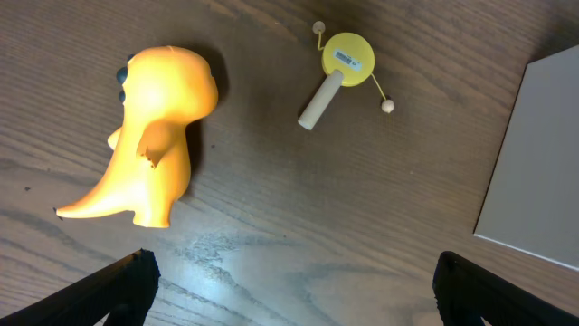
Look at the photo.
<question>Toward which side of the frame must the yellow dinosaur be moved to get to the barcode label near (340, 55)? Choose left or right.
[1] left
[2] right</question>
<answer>2</answer>
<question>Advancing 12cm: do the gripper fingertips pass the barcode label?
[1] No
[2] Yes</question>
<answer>1</answer>
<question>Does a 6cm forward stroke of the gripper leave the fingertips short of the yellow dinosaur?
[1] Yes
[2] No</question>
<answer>1</answer>
